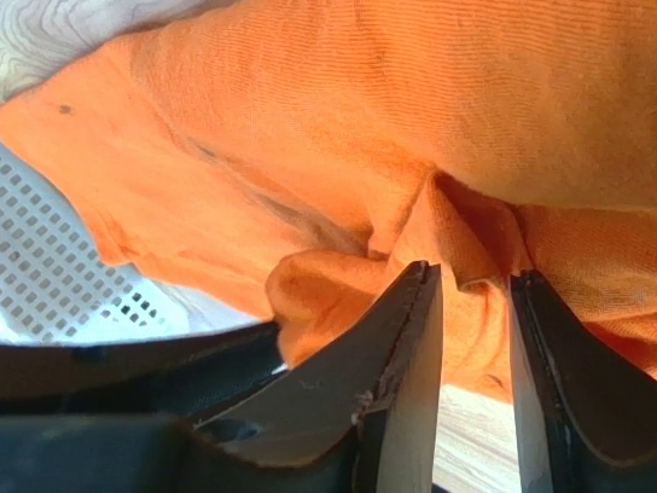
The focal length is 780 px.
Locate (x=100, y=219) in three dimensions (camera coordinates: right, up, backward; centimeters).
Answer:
(-15.1, 2.0, -56.8)

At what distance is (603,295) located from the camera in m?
0.137

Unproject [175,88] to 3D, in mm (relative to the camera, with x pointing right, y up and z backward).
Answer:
(-37, 40, -202)

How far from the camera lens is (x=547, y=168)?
0.103 m

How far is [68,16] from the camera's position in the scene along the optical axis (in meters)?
0.312

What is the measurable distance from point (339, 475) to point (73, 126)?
1.207ft

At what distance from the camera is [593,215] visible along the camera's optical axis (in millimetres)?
130

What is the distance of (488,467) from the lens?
15.62 inches

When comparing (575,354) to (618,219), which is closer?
(575,354)

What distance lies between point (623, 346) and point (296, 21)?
0.086 m

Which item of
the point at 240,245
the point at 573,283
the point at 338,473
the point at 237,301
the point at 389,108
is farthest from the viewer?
the point at 237,301

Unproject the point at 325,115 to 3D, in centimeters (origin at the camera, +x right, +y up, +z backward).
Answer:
(0.0, 2.3, -13.9)

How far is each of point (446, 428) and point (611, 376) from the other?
322 millimetres

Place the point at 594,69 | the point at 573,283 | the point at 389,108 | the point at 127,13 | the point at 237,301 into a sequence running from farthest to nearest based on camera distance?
the point at 237,301 → the point at 127,13 → the point at 573,283 → the point at 389,108 → the point at 594,69

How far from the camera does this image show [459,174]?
0.121m

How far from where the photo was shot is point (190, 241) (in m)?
0.437

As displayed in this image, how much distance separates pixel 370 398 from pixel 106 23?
23.7 cm

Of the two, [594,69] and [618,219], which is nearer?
[594,69]

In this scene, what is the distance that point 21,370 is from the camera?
241 mm

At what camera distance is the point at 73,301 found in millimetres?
672

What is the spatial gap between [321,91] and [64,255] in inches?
22.50

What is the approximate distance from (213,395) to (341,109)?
0.530 ft

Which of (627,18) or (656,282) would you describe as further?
(656,282)
